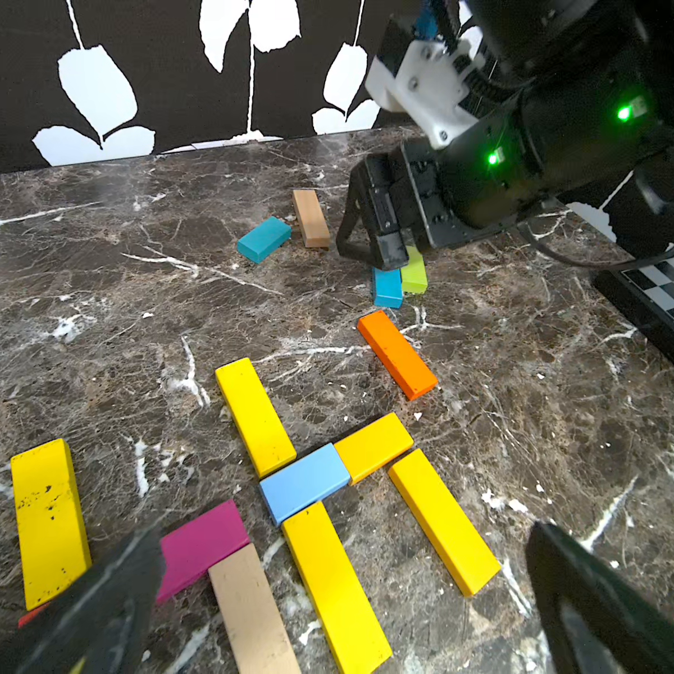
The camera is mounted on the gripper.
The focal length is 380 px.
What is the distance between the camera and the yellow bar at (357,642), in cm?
22.1 centimeters
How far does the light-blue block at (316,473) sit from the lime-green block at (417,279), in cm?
23.7 centimeters
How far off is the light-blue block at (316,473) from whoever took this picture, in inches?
10.8 inches
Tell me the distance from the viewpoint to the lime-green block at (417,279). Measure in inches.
16.7 inches
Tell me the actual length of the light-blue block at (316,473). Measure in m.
0.059 meters
